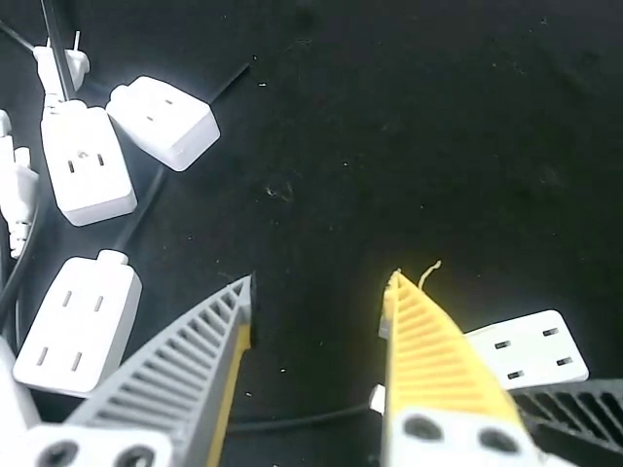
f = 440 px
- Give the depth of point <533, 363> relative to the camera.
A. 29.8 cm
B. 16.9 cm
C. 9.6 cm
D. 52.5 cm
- B.
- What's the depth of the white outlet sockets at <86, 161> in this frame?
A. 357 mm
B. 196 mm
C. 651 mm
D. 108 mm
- B.
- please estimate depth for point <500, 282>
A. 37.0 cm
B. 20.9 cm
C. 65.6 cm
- B.
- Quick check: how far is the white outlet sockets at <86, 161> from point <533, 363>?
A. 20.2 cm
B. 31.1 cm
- A.
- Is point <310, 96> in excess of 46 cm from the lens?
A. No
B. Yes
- A.
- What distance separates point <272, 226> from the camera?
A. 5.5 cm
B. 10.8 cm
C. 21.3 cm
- C.
